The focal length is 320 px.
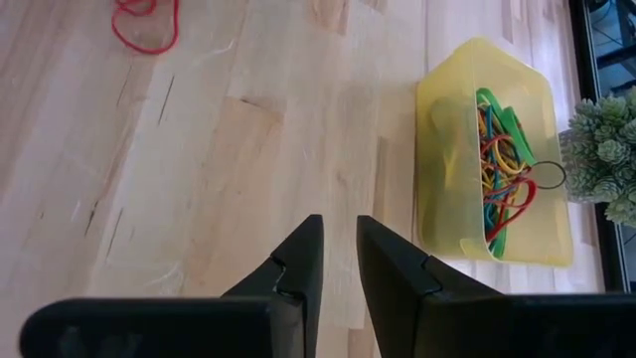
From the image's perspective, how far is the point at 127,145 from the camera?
0.602 feet

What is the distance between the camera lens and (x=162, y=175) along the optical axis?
0.623 feet

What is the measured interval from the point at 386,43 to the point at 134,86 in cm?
22.4

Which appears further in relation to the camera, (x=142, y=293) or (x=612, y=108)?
(x=612, y=108)

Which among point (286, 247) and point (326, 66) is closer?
point (286, 247)

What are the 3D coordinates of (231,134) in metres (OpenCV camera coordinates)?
(-0.057, -0.028, 0.215)

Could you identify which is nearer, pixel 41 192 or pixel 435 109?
pixel 41 192

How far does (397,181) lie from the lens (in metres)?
0.282

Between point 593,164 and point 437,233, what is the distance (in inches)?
8.36

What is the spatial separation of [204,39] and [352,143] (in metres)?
0.133

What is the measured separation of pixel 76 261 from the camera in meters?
0.162

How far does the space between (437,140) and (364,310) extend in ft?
0.499

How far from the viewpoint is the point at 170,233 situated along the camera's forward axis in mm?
186

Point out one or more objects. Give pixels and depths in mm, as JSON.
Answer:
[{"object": "bin", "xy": [499, 164], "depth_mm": 268}]

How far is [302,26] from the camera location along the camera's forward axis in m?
0.263

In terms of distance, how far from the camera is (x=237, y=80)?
0.739 ft

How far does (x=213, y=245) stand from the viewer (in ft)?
0.645

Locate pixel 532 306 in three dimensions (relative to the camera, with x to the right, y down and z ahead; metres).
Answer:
(0.024, 0.015, 0.036)
